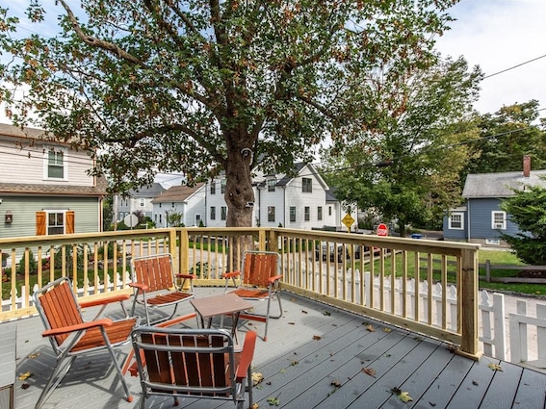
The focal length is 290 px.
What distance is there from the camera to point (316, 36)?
19.2 ft

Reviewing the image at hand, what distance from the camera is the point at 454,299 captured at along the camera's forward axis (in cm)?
354

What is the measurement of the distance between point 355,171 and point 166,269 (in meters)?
15.1

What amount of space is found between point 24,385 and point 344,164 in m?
24.0

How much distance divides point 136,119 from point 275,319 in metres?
5.30

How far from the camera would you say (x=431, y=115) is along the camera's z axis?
14841mm

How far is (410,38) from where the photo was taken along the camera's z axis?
230 inches

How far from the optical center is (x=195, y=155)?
7.67 meters

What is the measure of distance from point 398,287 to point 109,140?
7.05 m

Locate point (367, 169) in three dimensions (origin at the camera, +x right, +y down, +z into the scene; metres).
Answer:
(5.25, -1.94, 16.45)

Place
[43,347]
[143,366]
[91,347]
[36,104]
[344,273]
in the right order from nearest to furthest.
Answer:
1. [143,366]
2. [91,347]
3. [43,347]
4. [344,273]
5. [36,104]

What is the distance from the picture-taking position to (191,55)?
5.11m

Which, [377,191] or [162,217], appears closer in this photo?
[377,191]

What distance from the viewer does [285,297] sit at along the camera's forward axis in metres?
4.54

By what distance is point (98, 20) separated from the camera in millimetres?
5802

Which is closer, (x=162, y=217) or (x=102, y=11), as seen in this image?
(x=102, y=11)

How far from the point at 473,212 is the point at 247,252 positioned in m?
20.8

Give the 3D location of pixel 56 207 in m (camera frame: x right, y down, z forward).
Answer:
(-8.82, 0.12, 11.34)

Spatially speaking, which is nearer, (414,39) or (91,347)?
(91,347)

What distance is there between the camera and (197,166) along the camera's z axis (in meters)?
7.90

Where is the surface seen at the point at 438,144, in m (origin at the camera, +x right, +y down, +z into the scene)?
(8.46, -3.06, 15.25)

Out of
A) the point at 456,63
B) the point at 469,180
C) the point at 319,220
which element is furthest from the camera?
the point at 319,220

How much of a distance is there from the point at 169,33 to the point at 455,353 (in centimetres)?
689
